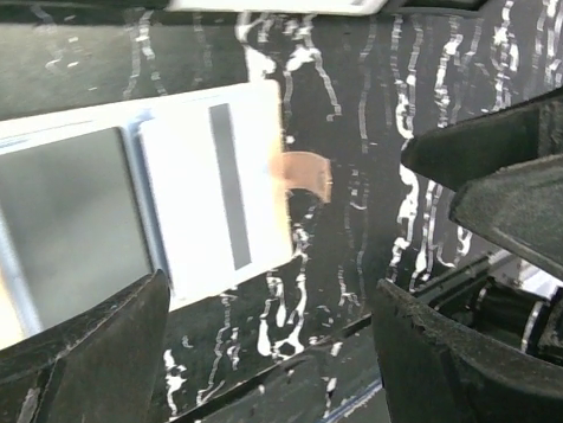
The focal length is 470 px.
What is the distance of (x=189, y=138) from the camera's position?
0.693ft

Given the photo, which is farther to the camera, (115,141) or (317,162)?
(317,162)

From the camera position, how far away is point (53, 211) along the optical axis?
0.574 ft

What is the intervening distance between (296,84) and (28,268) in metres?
0.165

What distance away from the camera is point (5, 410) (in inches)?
2.36

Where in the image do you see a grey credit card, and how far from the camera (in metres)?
(63,231), 0.179 metres

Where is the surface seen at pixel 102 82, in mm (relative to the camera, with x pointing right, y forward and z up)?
(-73, 189, 53)

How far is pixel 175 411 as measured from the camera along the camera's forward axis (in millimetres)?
250

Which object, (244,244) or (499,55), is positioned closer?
(244,244)

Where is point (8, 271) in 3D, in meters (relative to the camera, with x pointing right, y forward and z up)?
(-0.101, 0.168, -0.022)

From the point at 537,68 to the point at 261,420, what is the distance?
1.432 feet

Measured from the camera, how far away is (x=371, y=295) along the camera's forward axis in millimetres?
361

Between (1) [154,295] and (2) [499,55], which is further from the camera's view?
(2) [499,55]

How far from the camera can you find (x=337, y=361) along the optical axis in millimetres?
351

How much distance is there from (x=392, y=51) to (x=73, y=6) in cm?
20.7

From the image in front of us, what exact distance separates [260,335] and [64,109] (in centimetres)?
17.2

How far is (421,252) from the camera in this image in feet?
1.312

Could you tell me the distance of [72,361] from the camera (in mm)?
80
